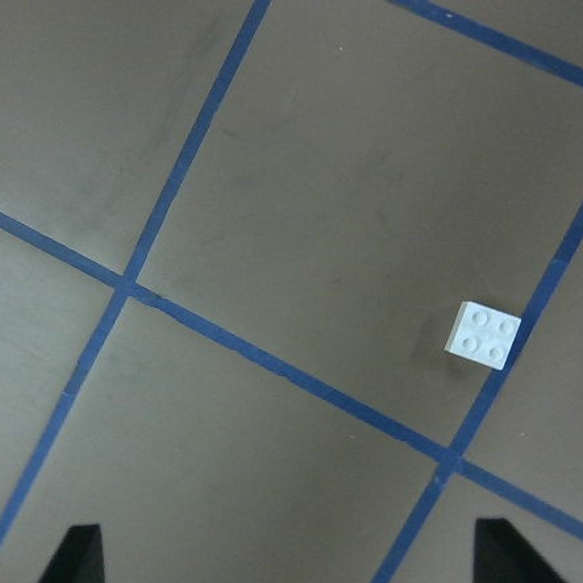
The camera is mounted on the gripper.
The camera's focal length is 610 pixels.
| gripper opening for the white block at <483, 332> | 3.4 centimeters |
